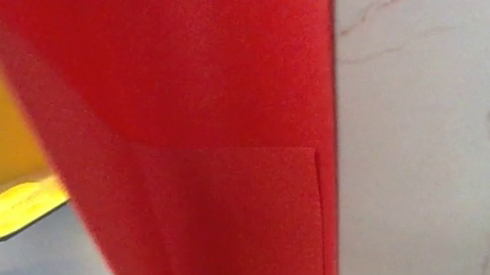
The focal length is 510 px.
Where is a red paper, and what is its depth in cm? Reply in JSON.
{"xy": [154, 17], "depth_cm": 10.0}
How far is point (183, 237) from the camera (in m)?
0.105
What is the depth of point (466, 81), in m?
0.066
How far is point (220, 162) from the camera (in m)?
0.097
